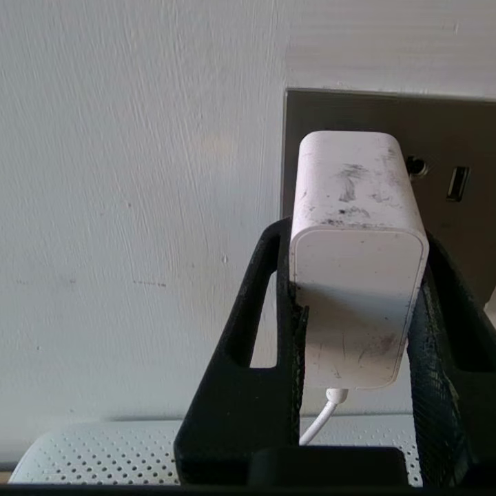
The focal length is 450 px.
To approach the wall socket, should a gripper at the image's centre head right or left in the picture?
right

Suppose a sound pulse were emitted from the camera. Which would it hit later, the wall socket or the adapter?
the wall socket

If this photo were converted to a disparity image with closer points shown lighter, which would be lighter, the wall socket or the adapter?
the adapter

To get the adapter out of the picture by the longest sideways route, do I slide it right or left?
left

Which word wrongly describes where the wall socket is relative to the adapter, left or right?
left

